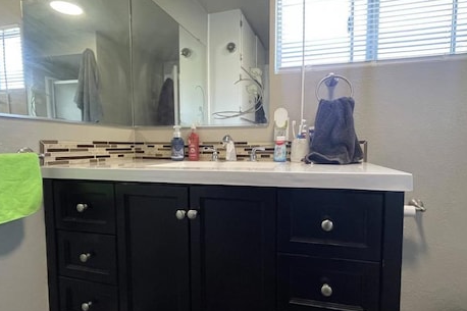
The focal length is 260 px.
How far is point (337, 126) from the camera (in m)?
1.09
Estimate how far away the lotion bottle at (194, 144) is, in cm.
138.8
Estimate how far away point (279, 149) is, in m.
1.24
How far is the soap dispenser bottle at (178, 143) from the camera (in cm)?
136.5
